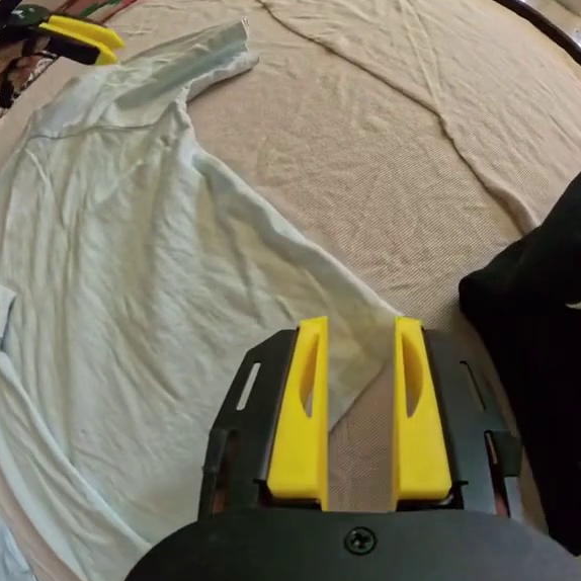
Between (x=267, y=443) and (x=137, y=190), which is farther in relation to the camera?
(x=137, y=190)

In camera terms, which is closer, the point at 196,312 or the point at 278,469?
the point at 278,469

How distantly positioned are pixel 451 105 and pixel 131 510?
456 millimetres

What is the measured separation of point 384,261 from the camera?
19.3 cm

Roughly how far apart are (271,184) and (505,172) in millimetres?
208

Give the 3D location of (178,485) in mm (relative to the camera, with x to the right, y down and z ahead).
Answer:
(-87, 134, 169)

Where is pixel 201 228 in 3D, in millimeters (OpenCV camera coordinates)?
(-67, -47, 211)

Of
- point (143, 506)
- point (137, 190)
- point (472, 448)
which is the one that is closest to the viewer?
point (472, 448)

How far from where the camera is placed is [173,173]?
0.738ft

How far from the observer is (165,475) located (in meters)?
0.171

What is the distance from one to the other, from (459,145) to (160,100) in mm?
293

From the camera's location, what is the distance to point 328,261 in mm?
197

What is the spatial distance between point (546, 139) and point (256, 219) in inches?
12.59

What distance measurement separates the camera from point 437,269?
0.188 metres

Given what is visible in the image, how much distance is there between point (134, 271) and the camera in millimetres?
209

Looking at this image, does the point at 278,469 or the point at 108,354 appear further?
the point at 108,354

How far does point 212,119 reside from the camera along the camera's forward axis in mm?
235

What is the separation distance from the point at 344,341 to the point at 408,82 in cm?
26.1

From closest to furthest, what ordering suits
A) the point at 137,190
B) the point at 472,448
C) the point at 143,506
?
the point at 472,448
the point at 143,506
the point at 137,190

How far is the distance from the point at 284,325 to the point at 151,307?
101mm

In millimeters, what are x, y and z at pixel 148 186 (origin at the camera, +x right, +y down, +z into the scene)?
(-123, -88, 225)

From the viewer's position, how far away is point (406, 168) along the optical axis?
20.8 centimetres

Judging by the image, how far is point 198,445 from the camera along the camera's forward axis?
0.174m
